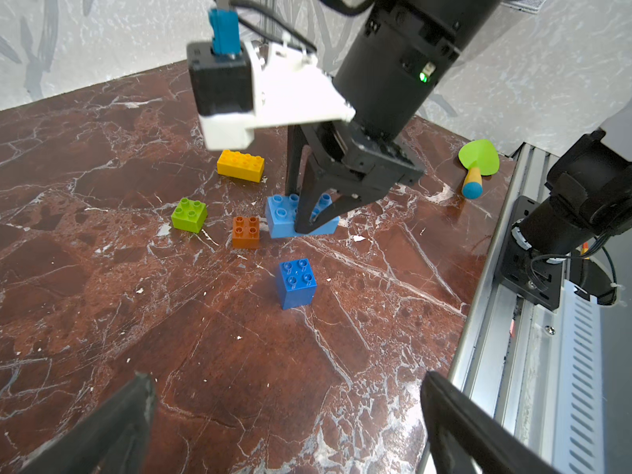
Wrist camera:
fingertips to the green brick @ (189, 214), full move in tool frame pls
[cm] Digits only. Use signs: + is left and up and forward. (+11.6, -3.4, +22.9)
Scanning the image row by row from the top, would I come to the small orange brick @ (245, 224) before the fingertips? yes
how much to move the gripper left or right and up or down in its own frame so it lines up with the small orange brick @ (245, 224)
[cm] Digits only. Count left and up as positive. (+5.1, -4.7)
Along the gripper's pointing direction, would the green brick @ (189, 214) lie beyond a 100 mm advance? yes
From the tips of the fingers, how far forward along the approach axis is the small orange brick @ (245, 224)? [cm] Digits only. 23.2
